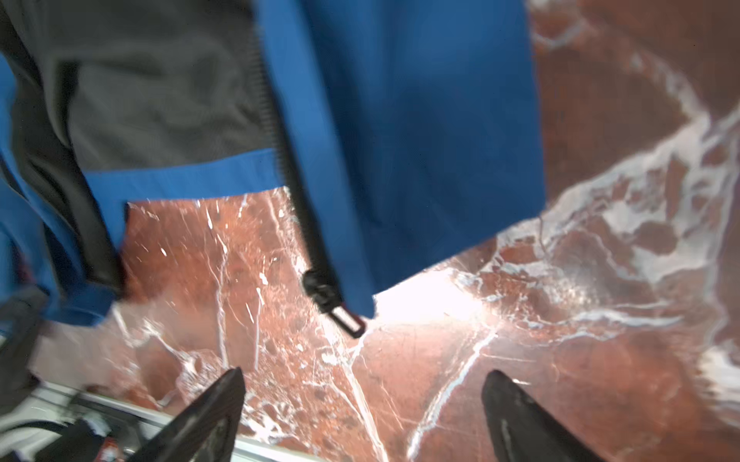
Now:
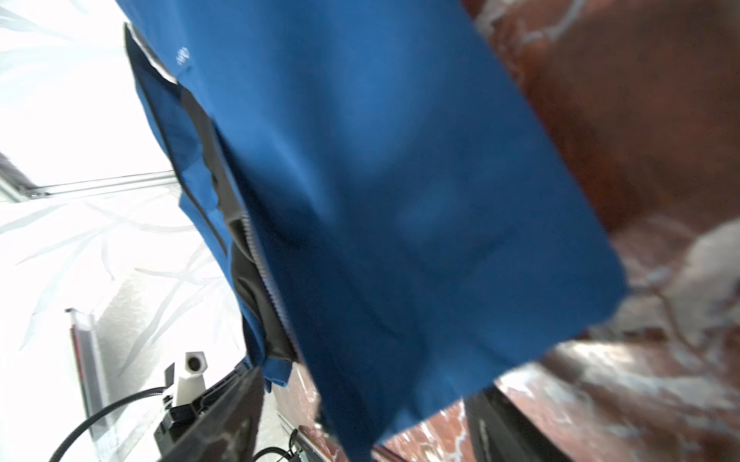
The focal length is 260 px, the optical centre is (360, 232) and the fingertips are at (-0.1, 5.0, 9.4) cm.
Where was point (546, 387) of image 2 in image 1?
[456, 278]
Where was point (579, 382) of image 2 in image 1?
[479, 272]
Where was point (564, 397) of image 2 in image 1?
[466, 283]
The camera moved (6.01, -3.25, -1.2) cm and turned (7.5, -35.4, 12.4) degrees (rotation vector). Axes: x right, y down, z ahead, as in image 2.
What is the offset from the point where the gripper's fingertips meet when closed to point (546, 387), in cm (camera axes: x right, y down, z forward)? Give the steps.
In image 1: (456, 278)
Lens distortion: small
With the camera's turn undone = (456, 278) rotated by (-7.5, 35.4, -12.4) degrees = (775, 296)
Disparity in x = 775 − 546 = 229 px
Pixels from centre = 775 − 360 = 415 px
Depth = (focal length × move right − pixels from centre × move ahead) / disparity = (260 × 6.01 − 415 × (-1.2)) / 229 = (1562.6 − (-498)) / 229 = 2060.6 / 229 = 9.0 cm
Right of the camera ≈ 6.4 cm
Down from the camera ≈ 5.0 cm
From the fingertips = (right, down, depth) − fingertips = (6.4, 5.0, 9.0) − (-0.1, 5.0, 9.4) = (6.5, 0.0, -0.4) cm
Between the fingers? no
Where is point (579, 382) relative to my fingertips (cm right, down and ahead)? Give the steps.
In image 1: (479, 272)
Lens distortion: small
With the camera's turn undone = (479, 272) rotated by (-7.5, 35.4, -12.4) degrees = (844, 280)
Disparity in x = 844 − 579 = 265 px
Pixels from centre = 844 − 360 = 484 px
Depth = (focal length × move right − pixels from centre × move ahead) / disparity = (260 × 6.01 − 484 × (-1.2)) / 265 = (1562.6 − (-580.8)) / 265 = 2143.4 / 265 = 8.1 cm
Right of the camera ≈ 6.8 cm
Down from the camera ≈ 4.4 cm
From the fingertips = (right, down, depth) − fingertips = (6.8, 4.4, 8.1) − (-0.1, 5.0, 9.4) = (6.9, -0.6, -1.3) cm
Between the fingers? no
